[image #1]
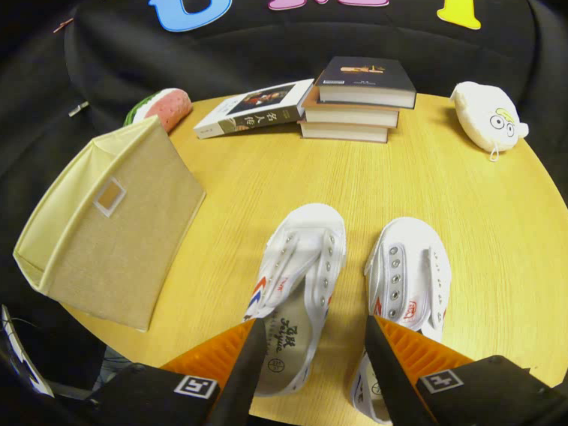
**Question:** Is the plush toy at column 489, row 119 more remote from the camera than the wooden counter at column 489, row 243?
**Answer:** yes

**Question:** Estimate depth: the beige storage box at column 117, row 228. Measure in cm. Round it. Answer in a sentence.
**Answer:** That's 24 cm.

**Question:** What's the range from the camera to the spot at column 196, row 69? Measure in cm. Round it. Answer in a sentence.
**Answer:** The camera is 69 cm from the spot at column 196, row 69.

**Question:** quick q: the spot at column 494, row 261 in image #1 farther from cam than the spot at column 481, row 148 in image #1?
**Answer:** no

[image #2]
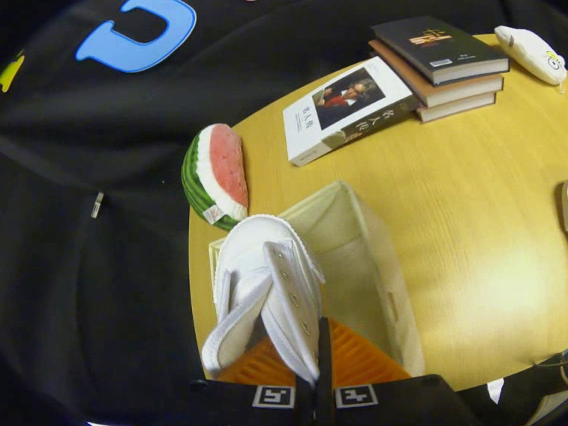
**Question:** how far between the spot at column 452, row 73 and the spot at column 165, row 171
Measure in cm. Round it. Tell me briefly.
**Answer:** Just about 90 cm.

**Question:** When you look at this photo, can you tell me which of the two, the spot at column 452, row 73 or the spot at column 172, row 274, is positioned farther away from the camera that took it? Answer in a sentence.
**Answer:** The spot at column 172, row 274 is further.

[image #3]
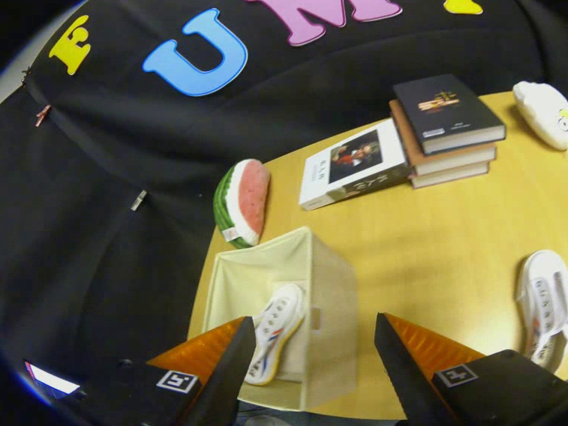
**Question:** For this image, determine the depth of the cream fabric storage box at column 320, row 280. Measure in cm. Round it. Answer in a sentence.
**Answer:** The cream fabric storage box at column 320, row 280 sits about 30 cm away.

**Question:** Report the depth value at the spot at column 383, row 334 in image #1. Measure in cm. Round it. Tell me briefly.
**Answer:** Somewhere near 11 cm.

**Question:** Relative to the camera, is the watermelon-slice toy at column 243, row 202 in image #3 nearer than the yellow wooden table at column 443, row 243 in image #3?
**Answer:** no

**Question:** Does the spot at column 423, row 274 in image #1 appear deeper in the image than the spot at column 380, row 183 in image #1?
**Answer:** no

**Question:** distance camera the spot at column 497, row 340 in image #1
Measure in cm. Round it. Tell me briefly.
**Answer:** Close to 15 cm.

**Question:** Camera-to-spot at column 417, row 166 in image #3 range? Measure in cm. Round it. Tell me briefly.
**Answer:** Depth: 40 cm.

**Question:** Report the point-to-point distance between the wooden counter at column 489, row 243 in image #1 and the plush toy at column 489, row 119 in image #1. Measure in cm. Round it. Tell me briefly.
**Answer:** Just about 27 cm.

